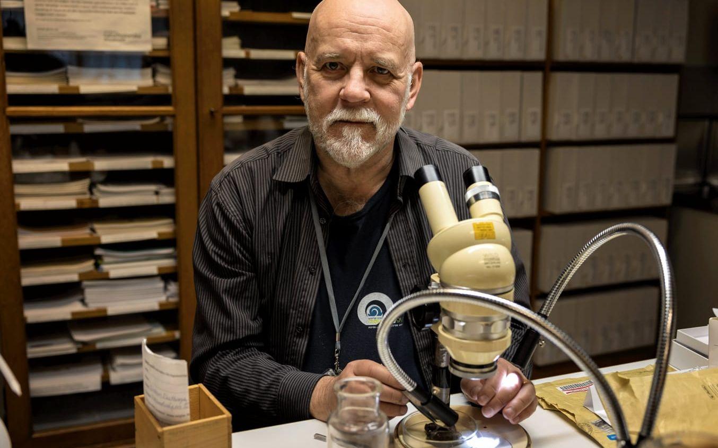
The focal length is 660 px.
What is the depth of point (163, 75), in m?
2.541
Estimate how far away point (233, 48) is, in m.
2.588
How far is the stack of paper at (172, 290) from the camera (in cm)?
268.4
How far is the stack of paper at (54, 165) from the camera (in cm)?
244.3
